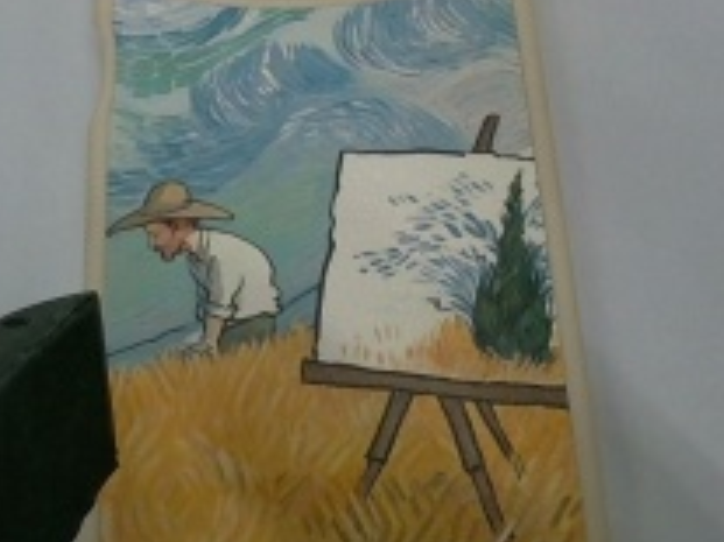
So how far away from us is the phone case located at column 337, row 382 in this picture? The camera is 122 mm from the phone case located at column 337, row 382.
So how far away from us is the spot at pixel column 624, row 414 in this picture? The camera is 131 mm from the spot at pixel column 624, row 414.
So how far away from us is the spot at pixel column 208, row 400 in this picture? The camera is 121 mm from the spot at pixel column 208, row 400.
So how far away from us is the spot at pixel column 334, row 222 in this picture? The camera is 130 mm from the spot at pixel column 334, row 222.
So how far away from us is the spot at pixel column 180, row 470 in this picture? The camera is 117 mm from the spot at pixel column 180, row 470.
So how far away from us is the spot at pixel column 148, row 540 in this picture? The camera is 116 mm from the spot at pixel column 148, row 540.
